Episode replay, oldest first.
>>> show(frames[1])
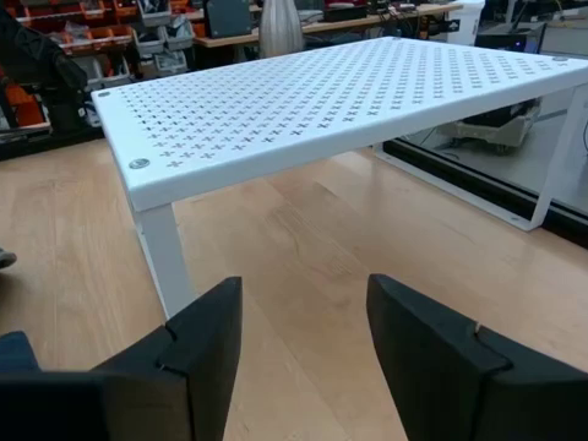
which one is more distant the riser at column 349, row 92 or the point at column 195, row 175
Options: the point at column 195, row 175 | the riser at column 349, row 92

the riser at column 349, row 92

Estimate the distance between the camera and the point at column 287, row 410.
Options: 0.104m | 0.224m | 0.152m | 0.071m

0.224m

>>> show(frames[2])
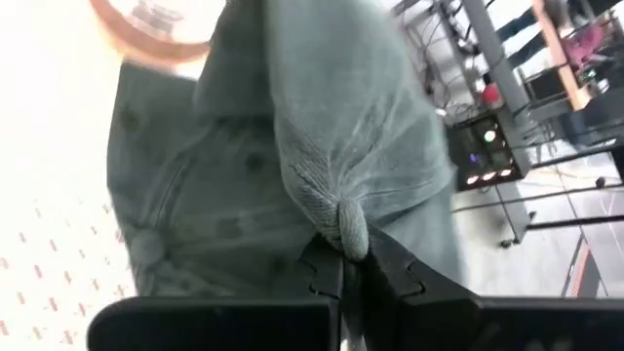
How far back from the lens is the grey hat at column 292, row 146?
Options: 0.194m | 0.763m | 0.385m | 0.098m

0.098m

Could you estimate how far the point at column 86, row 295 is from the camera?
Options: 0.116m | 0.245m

0.245m

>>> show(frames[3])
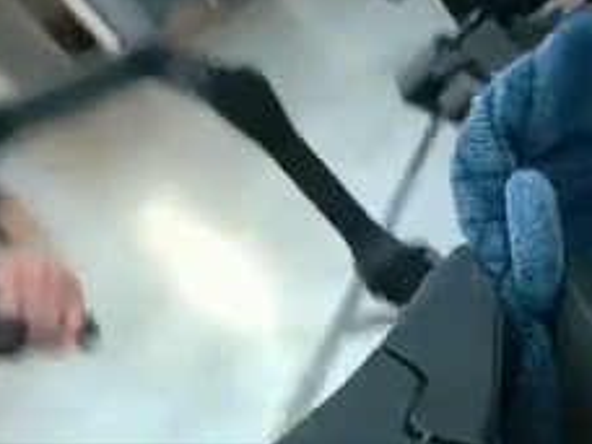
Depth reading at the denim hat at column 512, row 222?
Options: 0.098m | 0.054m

0.098m

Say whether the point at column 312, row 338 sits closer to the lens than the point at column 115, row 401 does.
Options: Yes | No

Yes

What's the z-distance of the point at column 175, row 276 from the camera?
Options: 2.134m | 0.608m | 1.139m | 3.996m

3.996m

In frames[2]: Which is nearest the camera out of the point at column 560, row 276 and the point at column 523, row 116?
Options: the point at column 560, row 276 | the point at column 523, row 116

the point at column 523, row 116

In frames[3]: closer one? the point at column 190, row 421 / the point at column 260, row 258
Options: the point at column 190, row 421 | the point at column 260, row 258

the point at column 190, row 421

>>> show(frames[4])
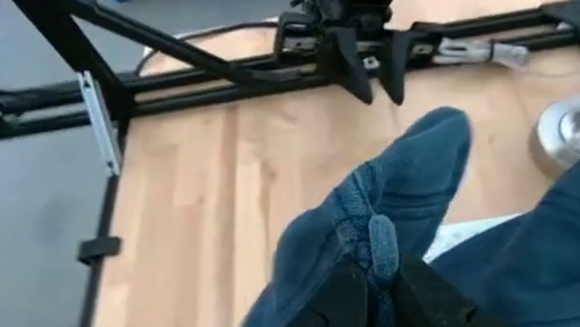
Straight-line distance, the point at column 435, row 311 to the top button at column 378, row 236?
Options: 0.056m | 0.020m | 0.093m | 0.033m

0.033m

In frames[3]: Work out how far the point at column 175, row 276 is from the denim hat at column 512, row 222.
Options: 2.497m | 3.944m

3.944m

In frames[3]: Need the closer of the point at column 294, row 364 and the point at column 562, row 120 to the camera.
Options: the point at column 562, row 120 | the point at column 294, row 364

the point at column 562, row 120

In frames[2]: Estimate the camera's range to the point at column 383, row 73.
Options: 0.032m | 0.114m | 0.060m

0.114m

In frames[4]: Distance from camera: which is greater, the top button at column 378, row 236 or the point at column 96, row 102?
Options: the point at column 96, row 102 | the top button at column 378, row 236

the point at column 96, row 102

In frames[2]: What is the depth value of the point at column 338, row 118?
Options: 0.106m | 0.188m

0.106m

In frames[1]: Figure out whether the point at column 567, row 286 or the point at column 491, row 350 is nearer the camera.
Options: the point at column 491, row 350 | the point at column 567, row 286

the point at column 491, row 350

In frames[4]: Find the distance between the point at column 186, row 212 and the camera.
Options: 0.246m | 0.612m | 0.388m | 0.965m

0.612m

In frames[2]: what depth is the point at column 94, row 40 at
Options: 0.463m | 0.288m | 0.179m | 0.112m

0.288m

